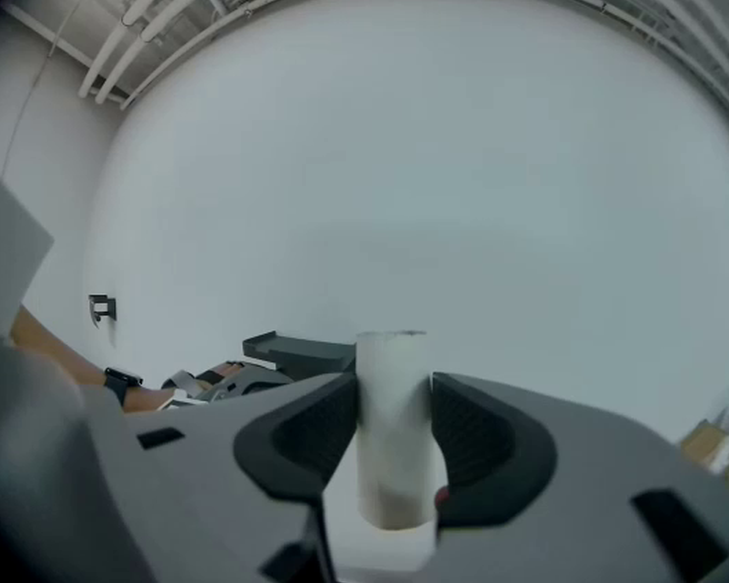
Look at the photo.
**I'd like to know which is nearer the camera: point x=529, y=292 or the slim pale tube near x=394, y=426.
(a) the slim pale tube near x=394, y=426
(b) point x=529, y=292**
a

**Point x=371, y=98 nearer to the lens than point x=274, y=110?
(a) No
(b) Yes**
b

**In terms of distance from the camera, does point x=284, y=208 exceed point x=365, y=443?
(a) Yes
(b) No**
a

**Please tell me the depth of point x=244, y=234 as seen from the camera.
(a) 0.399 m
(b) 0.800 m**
a

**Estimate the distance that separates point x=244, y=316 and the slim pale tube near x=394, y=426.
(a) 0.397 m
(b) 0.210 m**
a

